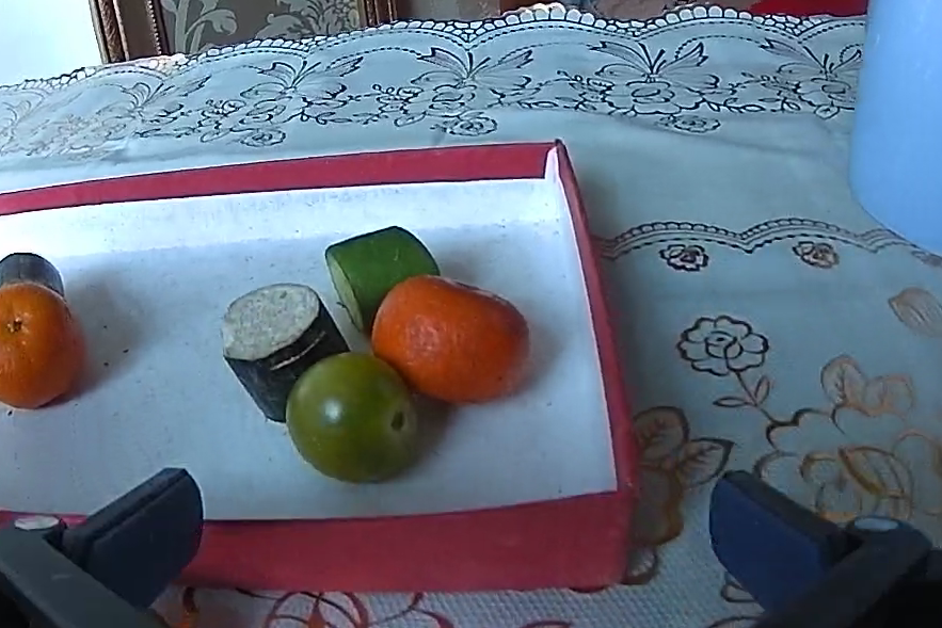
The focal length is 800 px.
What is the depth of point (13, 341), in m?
0.23
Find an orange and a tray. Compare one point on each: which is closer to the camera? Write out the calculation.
Orange: pixel (458, 341), depth ≈ 21.1 cm
Tray: pixel (161, 404), depth ≈ 24.8 cm
Comparison: 21.1 < 24.8
Closer: orange
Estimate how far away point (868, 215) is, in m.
0.32
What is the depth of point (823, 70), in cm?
48.0
